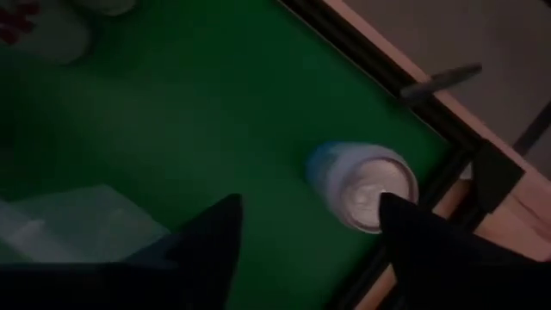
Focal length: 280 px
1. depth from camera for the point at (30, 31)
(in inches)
approx. 8 inches
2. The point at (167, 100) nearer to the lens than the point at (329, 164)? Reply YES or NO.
NO
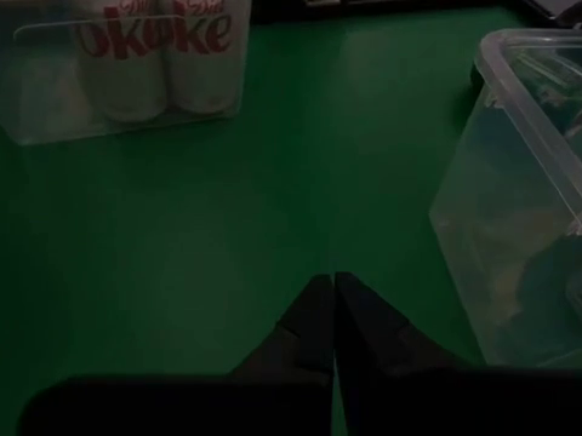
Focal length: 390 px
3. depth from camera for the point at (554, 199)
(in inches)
approx. 8 inches
